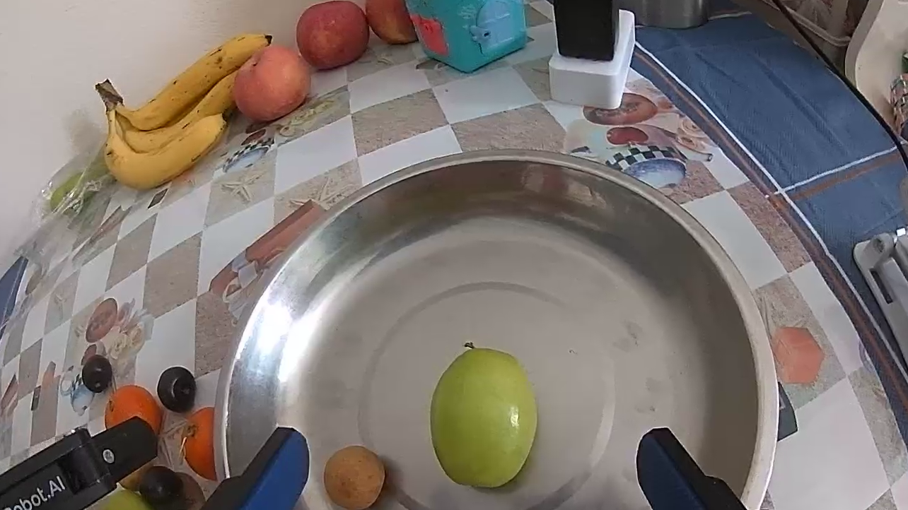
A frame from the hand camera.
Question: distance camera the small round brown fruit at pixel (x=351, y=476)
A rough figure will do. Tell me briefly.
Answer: The depth of the small round brown fruit at pixel (x=351, y=476) is 0.16 m.

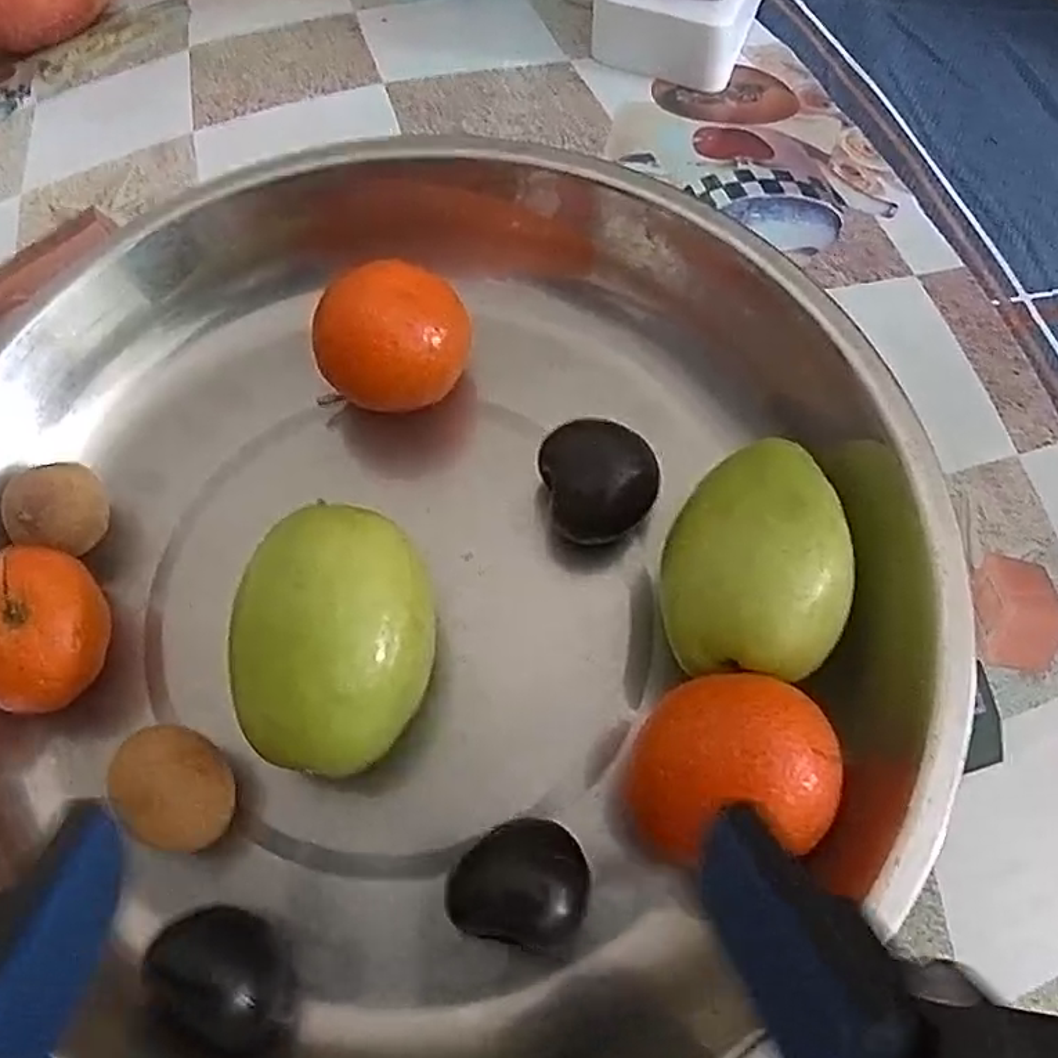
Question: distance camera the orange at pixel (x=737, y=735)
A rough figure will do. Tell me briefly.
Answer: The depth of the orange at pixel (x=737, y=735) is 0.13 m.

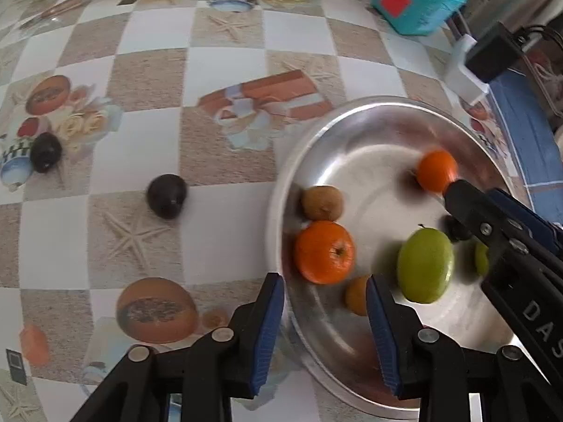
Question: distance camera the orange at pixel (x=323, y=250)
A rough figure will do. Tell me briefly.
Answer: The depth of the orange at pixel (x=323, y=250) is 0.15 m.

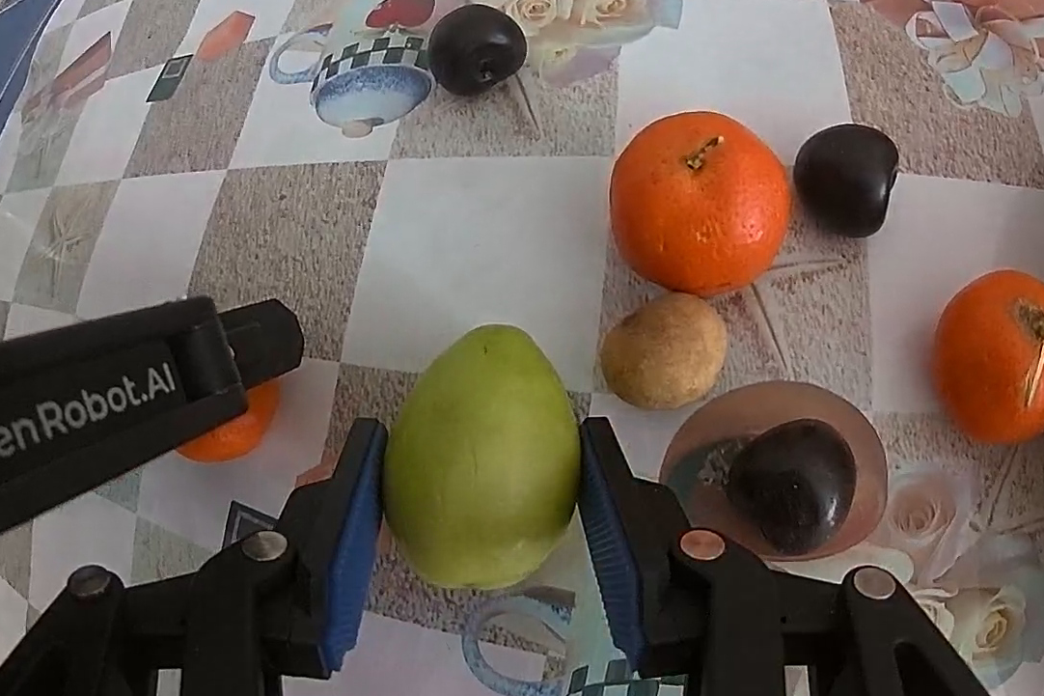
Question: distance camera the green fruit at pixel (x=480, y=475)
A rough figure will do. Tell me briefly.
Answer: The depth of the green fruit at pixel (x=480, y=475) is 0.10 m.

